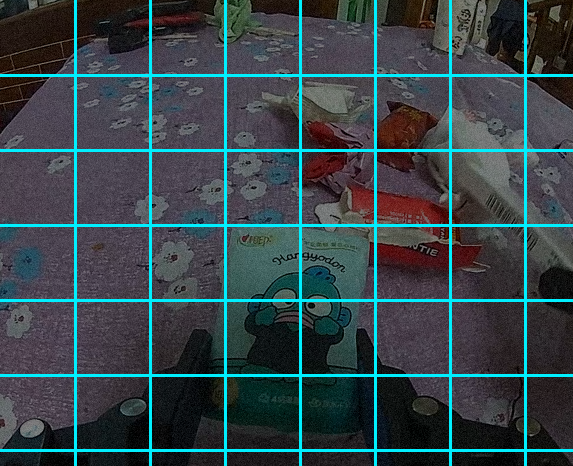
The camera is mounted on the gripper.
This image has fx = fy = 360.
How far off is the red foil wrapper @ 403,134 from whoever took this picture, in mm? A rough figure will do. 262 millimetres.
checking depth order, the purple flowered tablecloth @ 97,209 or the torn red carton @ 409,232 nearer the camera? The torn red carton.
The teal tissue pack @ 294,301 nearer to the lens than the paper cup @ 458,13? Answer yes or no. Yes.
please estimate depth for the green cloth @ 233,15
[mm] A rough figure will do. 512 millimetres.
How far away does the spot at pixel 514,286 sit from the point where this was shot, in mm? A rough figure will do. 192 millimetres.
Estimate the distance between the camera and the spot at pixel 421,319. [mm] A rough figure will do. 172 millimetres.
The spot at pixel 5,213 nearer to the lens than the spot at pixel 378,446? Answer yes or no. No.
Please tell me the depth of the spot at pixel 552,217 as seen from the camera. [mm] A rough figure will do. 242 millimetres.
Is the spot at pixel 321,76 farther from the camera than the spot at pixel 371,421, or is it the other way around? The spot at pixel 321,76.
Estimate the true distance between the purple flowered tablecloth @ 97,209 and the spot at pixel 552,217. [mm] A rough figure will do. 356 millimetres.
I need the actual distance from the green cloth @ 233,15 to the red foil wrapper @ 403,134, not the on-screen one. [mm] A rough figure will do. 421 millimetres.
